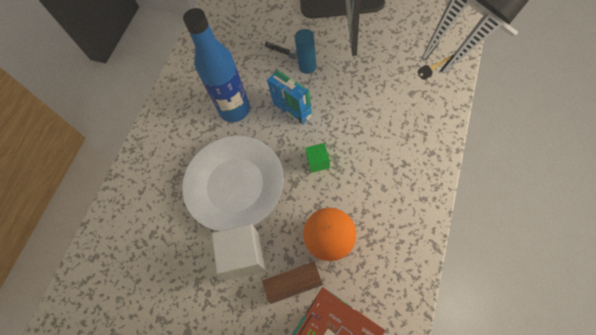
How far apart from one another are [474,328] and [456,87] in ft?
3.169

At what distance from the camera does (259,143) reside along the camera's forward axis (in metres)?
0.703

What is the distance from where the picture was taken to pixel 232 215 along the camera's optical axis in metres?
0.666

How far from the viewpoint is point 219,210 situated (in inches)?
26.56

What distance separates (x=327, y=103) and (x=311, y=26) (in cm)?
18.3

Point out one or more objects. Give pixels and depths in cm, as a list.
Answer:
- bolt [282, 50]: 78.4 cm
- box [290, 96]: 66.9 cm
- plate [233, 183]: 69.3 cm
- bottle [217, 69]: 61.2 cm

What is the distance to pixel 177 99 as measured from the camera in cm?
77.8

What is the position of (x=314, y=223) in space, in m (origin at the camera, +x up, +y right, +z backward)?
(-0.080, 0.023, -0.587)

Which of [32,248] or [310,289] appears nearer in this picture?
[310,289]

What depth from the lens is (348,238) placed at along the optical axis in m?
0.579

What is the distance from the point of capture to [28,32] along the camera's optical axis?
2087 millimetres

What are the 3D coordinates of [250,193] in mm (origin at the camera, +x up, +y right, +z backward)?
(-43, -79, -683)

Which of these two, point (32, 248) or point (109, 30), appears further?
point (109, 30)

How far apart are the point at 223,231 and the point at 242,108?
0.763 feet

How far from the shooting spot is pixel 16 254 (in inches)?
62.39

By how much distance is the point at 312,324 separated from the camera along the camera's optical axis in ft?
1.318

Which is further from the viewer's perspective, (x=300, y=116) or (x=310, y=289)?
(x=300, y=116)

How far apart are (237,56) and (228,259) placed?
415 millimetres
